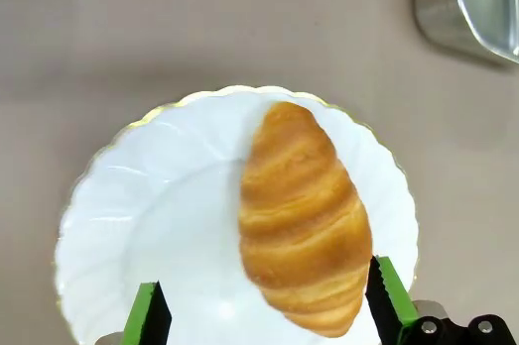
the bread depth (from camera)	16.1 cm
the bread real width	6.6 cm
